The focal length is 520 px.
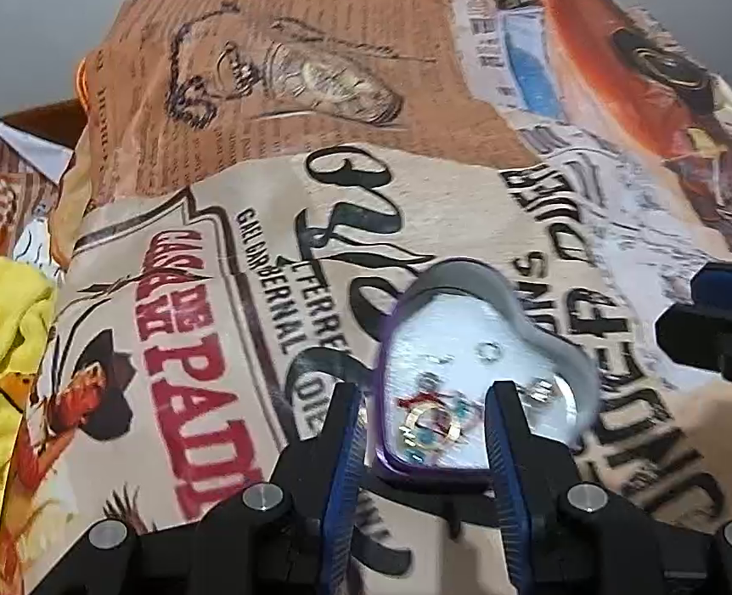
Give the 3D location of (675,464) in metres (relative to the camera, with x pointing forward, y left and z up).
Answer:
(0.202, -0.140, -0.080)

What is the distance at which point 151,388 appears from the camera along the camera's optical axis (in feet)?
0.705

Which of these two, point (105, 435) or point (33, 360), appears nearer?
point (105, 435)

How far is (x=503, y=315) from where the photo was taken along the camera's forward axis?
23.8 centimetres

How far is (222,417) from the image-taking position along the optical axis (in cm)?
21.5

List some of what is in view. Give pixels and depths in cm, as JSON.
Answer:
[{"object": "heart-shaped tin", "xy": [478, 314], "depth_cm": 23.8}, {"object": "printed blanket", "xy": [638, 196], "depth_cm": 38.0}]

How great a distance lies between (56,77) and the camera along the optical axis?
3.761 feet

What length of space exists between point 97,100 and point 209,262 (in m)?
0.263

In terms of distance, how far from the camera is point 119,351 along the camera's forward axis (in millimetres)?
228

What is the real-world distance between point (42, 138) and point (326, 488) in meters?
0.803

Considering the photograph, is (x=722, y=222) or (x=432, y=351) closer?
(x=432, y=351)

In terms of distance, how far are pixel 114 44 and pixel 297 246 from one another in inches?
12.64

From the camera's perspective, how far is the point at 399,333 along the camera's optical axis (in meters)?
0.230

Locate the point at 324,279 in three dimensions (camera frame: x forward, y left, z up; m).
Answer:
(0.260, 0.021, 0.009)

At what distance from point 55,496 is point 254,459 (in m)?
0.102

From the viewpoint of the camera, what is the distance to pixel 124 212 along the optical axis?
361 millimetres

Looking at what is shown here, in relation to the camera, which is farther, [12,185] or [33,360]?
[12,185]

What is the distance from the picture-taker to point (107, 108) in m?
0.419
